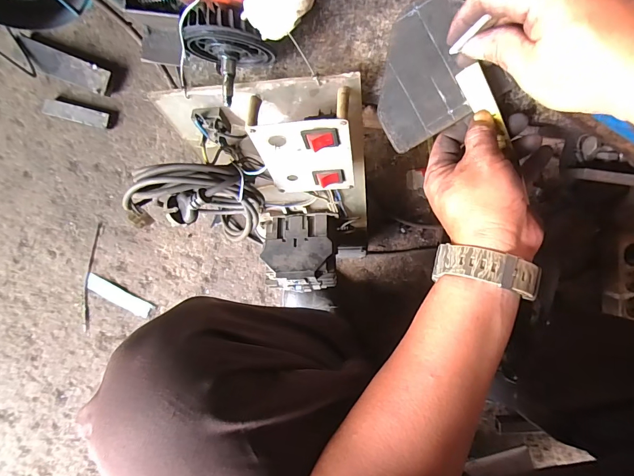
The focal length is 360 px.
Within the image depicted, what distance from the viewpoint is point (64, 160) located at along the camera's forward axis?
26.97 inches

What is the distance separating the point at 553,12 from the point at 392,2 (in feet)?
0.525

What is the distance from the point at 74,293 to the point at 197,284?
244 millimetres

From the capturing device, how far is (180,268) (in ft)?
2.264

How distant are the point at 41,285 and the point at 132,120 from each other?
1.212ft

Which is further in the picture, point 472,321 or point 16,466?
point 16,466

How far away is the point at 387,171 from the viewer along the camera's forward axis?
63.1 cm

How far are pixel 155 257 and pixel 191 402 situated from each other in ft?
1.761

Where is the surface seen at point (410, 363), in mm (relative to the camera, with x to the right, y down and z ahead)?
(68, 90, 259)

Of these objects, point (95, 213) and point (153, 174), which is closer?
point (153, 174)

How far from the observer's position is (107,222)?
2.264ft

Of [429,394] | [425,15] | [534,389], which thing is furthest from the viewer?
[534,389]

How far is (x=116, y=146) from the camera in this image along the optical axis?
671mm

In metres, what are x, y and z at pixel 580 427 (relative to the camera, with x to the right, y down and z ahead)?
(0.307, 0.221, 0.413)

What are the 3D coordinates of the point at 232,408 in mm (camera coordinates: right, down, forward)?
(-51, 102, 219)

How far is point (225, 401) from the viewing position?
21.7 centimetres

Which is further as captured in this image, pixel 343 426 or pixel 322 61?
pixel 322 61

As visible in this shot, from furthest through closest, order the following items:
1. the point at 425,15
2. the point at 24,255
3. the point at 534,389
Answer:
the point at 24,255, the point at 534,389, the point at 425,15

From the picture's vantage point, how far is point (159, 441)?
8.12 inches

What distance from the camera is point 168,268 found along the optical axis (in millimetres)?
691

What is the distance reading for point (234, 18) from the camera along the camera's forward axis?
26.0cm

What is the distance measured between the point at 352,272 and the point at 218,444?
18.17 inches

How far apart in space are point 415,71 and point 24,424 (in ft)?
3.164
